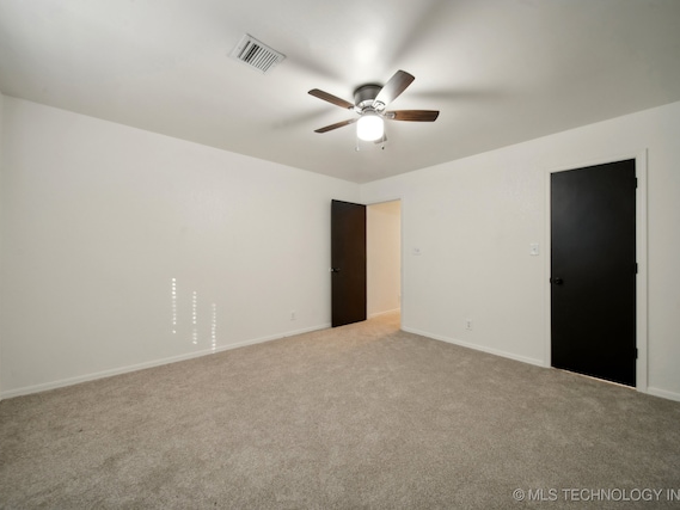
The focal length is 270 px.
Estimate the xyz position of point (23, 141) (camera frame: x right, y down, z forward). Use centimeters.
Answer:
(-276, -99, 249)

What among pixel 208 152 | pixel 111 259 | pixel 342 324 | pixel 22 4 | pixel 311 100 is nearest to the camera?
pixel 22 4

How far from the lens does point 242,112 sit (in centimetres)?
256

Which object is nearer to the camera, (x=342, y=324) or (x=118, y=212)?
(x=118, y=212)

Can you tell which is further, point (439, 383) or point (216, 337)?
point (216, 337)

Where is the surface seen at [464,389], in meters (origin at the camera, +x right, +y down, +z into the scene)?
(1.14, 1.23, 2.46)

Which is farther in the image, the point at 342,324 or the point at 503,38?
the point at 342,324

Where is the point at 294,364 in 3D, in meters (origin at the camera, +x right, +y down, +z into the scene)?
(-0.50, 1.23, 3.06)

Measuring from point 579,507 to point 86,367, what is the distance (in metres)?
3.90

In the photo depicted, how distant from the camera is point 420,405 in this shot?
2.21 meters

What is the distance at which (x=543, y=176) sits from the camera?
2990 millimetres

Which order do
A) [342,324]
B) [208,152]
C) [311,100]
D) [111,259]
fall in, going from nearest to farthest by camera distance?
[311,100] → [111,259] → [208,152] → [342,324]

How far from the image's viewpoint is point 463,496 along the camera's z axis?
139cm

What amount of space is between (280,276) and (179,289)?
129 centimetres

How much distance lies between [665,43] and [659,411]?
2624 millimetres

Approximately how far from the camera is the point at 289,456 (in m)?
1.69

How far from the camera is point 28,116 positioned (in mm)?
2504

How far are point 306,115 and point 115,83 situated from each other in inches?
58.2

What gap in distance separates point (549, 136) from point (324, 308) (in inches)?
147

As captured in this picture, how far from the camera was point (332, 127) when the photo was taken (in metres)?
2.29

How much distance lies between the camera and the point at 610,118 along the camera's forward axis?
2560mm

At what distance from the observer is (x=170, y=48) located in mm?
1787

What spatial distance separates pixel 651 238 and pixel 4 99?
18.8 ft
